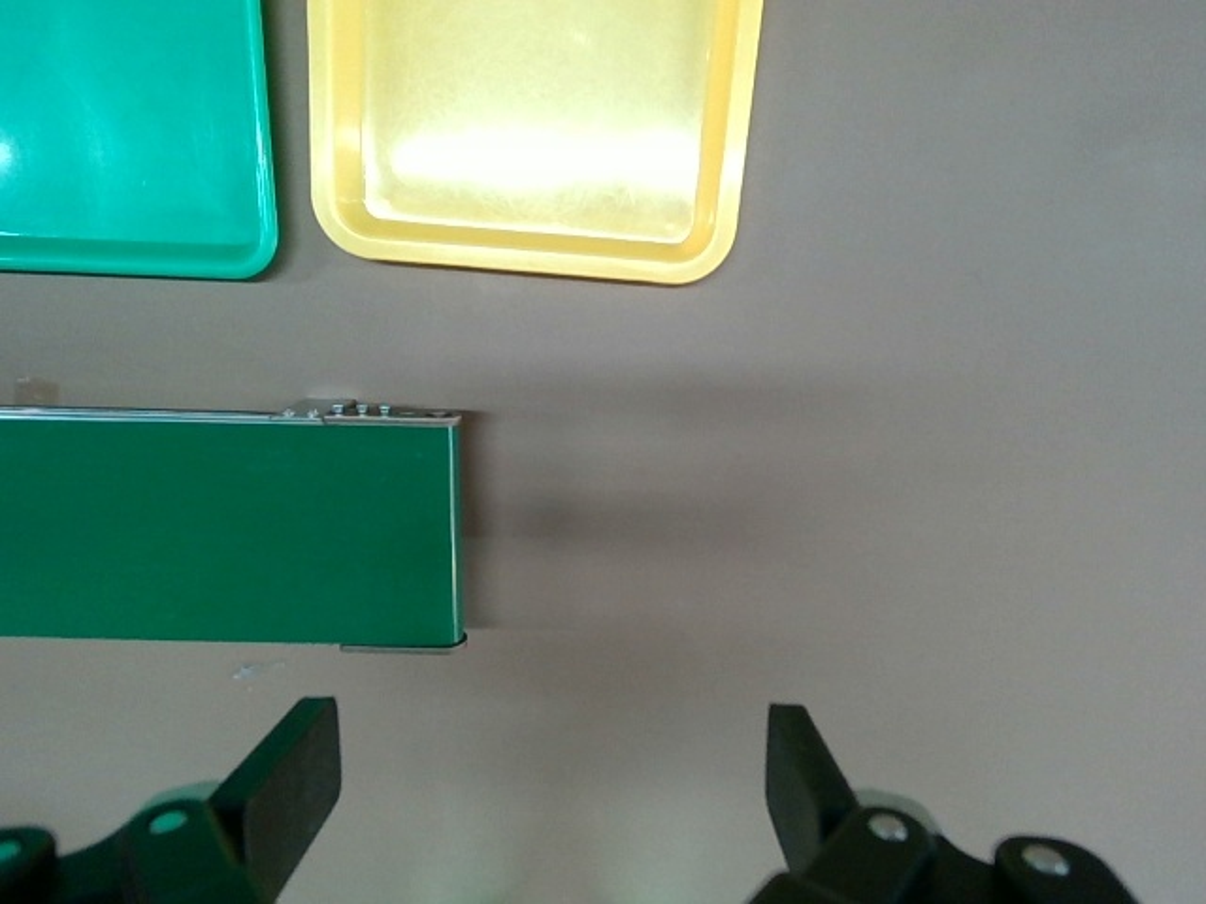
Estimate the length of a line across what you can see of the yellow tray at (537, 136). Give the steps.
Real span ~ 26.4 cm
Opposite edges: (311, 141), (745, 141)
Span in pixels = 745 - 311 = 434 px
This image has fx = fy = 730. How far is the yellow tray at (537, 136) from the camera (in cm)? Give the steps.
Depth = focal length * real span / span in pixels = 730 * 26.4 / 434 = 44.4 cm
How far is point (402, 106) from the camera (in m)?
0.46
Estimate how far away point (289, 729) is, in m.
0.13
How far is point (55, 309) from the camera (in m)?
0.49
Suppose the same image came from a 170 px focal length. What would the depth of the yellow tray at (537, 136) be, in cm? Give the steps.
Depth = focal length * real span / span in pixels = 170 * 26.4 / 434 = 10.3 cm
